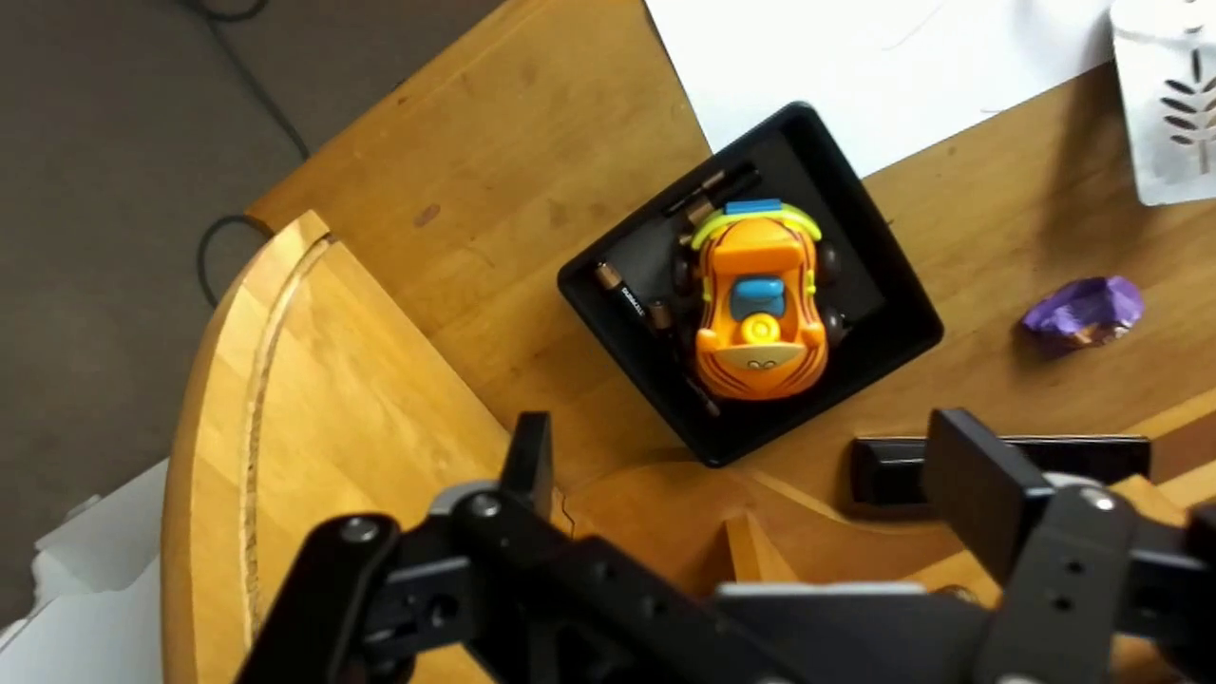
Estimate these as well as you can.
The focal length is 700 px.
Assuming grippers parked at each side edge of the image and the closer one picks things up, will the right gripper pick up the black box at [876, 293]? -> yes
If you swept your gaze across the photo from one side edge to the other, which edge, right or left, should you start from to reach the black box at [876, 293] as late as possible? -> left
